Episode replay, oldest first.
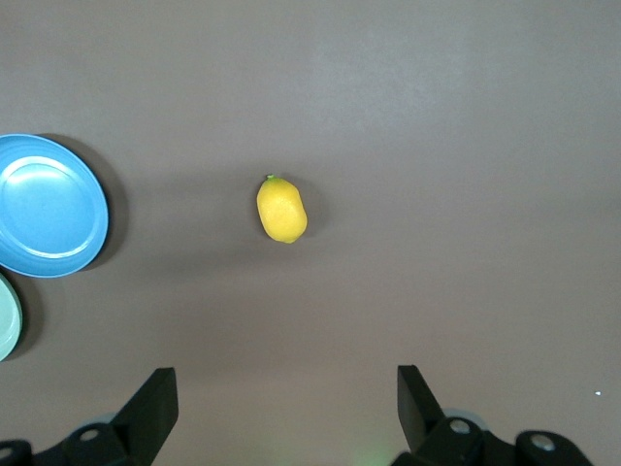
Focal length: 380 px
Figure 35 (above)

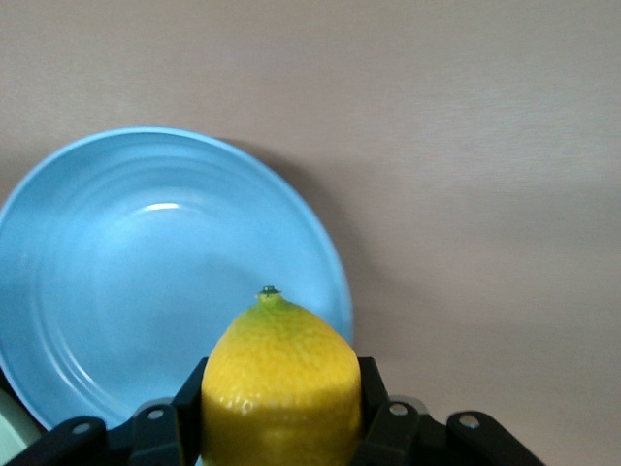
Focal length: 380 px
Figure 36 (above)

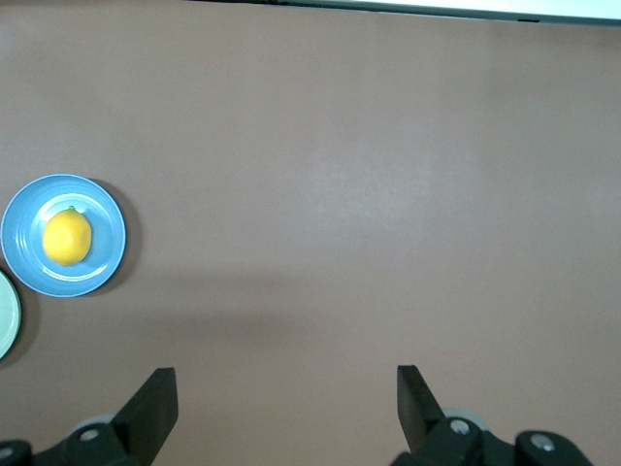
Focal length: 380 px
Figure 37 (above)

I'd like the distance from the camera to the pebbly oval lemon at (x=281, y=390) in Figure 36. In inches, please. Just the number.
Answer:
4.3
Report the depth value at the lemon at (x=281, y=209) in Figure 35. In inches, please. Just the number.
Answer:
18.6
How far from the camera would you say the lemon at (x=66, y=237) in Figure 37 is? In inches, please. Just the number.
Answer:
22.0
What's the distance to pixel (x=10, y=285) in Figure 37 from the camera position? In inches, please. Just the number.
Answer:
23.7
